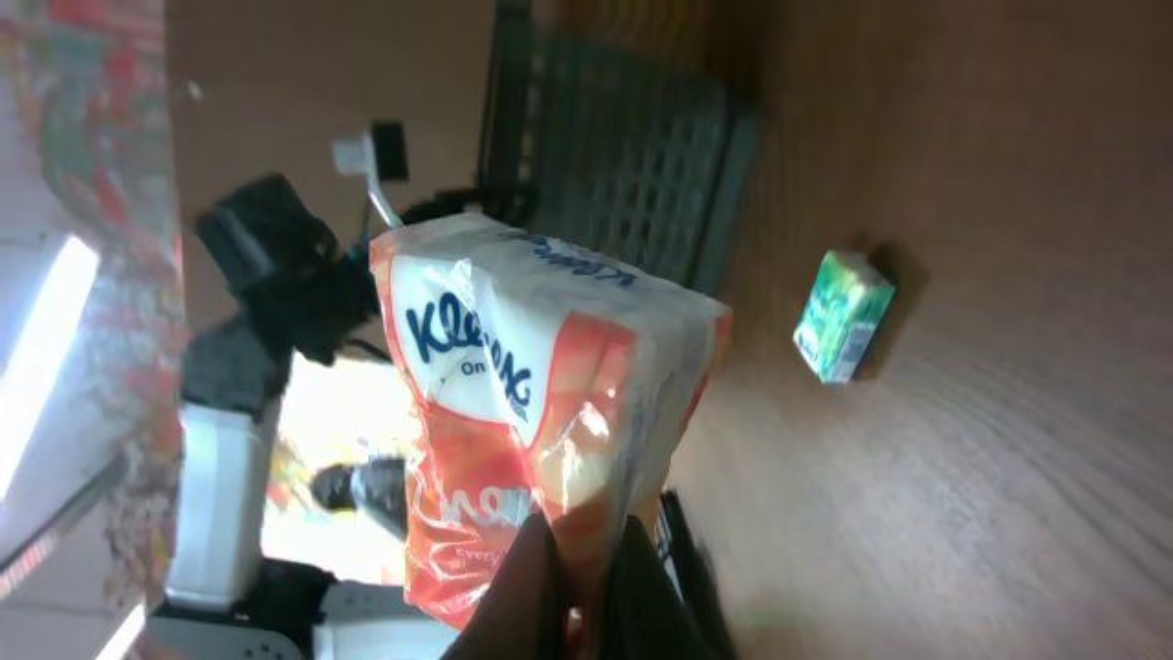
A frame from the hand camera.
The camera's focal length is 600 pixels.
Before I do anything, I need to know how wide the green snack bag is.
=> Around 4.7 cm
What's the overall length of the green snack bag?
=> Around 8.0 cm
